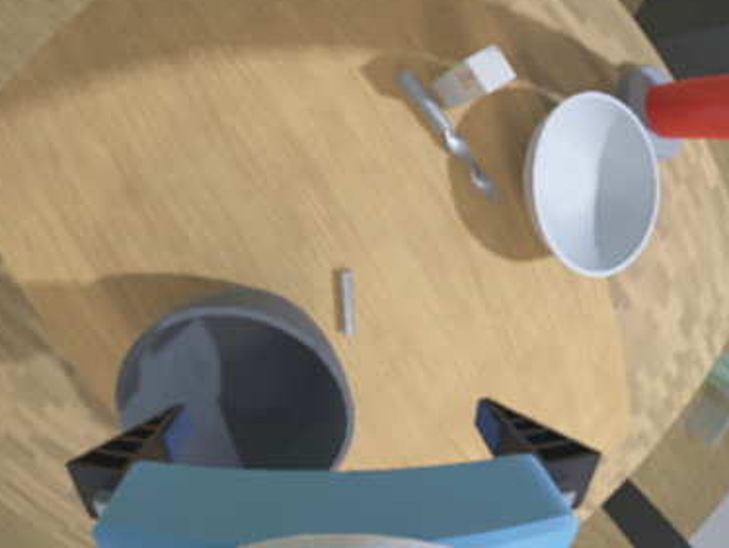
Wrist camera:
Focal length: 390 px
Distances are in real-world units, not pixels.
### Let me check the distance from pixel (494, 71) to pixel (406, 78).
63 mm.

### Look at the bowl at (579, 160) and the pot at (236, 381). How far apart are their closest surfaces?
153 mm.

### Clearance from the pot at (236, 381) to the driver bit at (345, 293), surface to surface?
18 mm.

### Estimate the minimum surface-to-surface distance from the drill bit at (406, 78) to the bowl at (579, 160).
21 mm.

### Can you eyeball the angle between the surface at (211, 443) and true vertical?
11 degrees.

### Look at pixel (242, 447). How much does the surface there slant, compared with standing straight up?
12 degrees.

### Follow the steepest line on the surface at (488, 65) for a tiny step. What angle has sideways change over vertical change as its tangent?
90 degrees.

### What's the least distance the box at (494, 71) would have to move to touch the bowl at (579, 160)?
37 mm.

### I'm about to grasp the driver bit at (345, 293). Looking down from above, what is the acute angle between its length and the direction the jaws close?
87 degrees.

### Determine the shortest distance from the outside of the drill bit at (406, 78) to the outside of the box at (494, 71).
8 mm.

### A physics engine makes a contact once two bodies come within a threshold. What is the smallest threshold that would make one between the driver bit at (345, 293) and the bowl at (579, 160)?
130 mm.

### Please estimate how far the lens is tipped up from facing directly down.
16 degrees.

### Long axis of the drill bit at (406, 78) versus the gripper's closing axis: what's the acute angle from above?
52 degrees.

